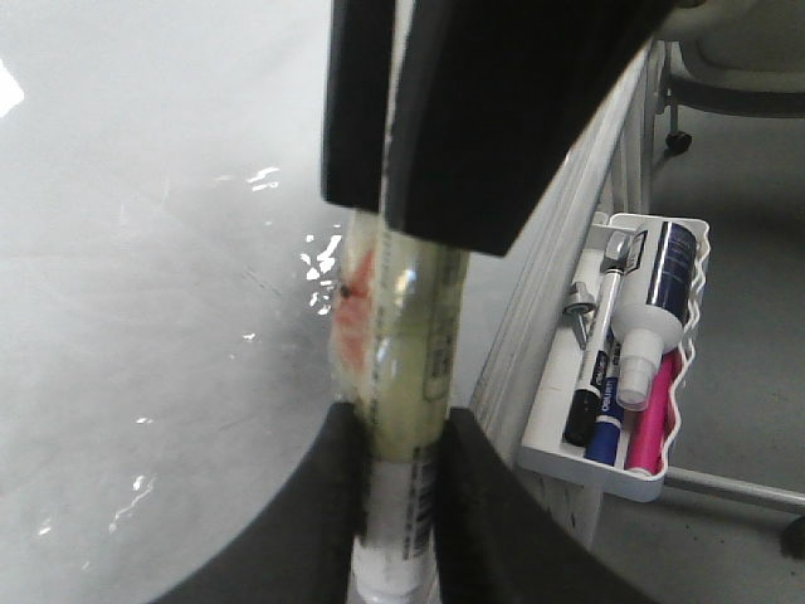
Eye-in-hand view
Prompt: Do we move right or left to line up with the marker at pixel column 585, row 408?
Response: right

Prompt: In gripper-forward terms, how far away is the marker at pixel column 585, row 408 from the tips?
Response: ~22.5 centimetres

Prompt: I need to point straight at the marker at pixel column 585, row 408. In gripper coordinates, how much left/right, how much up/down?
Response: right by 11.3 centimetres, down by 13.4 centimetres

